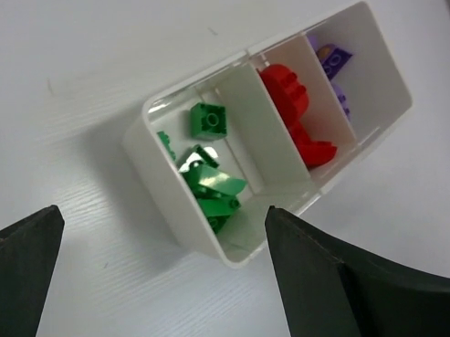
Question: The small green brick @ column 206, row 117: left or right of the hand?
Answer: Right

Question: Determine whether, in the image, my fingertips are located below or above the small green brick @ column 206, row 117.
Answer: Below

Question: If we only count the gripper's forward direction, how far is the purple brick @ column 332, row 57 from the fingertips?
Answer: Roughly 29.1 cm

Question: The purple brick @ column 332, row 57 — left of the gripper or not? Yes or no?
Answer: No

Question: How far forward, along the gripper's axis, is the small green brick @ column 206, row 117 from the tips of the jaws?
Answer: Roughly 18.8 cm

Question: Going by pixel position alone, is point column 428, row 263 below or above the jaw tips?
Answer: Below

